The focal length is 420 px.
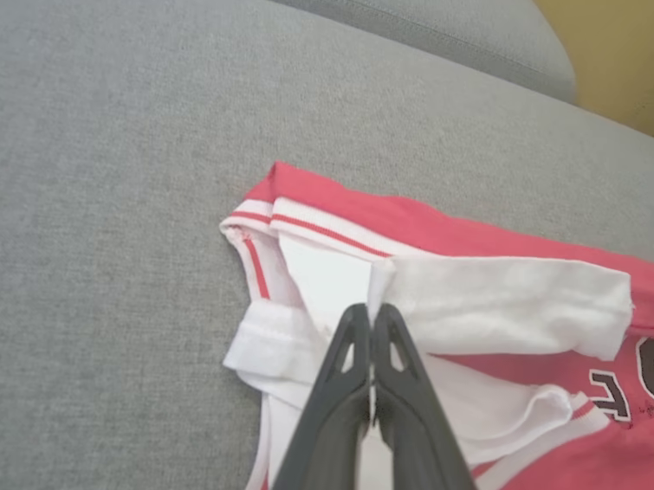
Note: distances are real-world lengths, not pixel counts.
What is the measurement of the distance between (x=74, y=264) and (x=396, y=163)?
17.0 cm

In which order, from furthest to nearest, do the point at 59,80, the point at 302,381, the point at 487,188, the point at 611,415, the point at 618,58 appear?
the point at 618,58 > the point at 487,188 > the point at 59,80 > the point at 611,415 > the point at 302,381

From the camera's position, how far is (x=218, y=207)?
0.196m

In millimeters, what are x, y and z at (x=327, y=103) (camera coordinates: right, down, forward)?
(1, -87, 270)

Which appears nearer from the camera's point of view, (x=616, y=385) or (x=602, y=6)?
(x=616, y=385)

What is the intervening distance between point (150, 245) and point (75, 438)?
0.074m

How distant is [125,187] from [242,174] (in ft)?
0.168

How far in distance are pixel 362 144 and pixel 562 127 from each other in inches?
9.02

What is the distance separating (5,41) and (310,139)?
15.7 cm

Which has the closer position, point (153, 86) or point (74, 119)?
point (74, 119)

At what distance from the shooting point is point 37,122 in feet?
0.652

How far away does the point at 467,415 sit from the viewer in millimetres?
161

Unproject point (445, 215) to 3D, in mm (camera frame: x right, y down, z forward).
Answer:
(61, -15, 216)

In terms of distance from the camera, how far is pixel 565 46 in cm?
73.4

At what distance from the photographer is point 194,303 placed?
167mm

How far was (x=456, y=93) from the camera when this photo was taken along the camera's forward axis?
13.44 inches

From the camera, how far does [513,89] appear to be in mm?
398

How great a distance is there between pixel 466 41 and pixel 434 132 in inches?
13.72

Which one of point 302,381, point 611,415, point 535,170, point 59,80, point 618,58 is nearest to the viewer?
point 302,381

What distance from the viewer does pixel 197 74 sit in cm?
25.0

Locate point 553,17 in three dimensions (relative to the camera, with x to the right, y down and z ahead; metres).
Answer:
(0.421, -0.424, 0.771)

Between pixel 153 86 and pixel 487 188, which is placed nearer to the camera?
pixel 153 86

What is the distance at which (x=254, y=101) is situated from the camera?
0.817 feet
